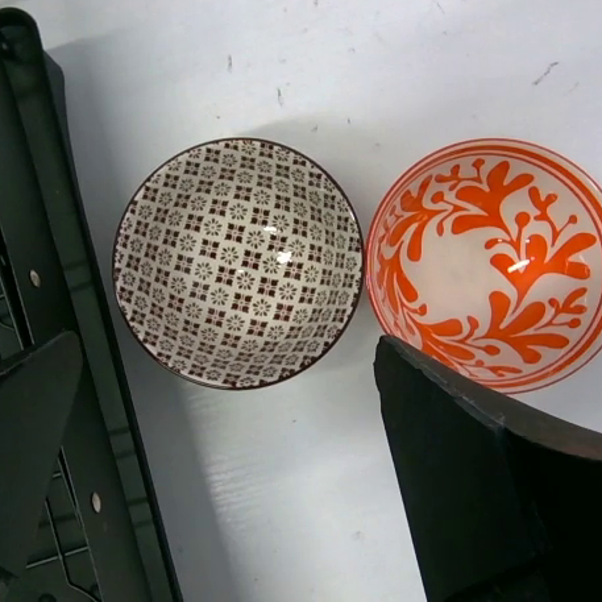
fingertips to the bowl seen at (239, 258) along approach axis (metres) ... 0.100
